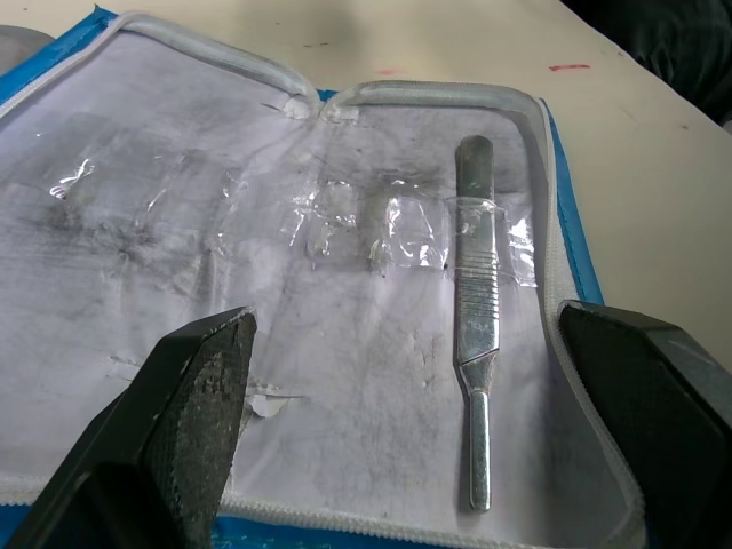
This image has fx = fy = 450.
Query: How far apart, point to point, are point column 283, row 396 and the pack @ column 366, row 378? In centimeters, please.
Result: 1.8
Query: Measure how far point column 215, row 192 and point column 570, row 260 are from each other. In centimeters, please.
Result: 9.9
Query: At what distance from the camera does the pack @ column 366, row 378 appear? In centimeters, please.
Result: 9.4
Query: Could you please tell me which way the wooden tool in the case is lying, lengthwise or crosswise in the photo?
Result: The tool is shiny metal rather than wooden, and it lies lengthwise, running from top to bottom in the photo.
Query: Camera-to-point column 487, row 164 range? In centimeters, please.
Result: 14.4
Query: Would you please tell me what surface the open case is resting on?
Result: The open case is resting on a pale, cream-coloured tabletop.
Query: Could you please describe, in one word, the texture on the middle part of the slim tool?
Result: Ridged
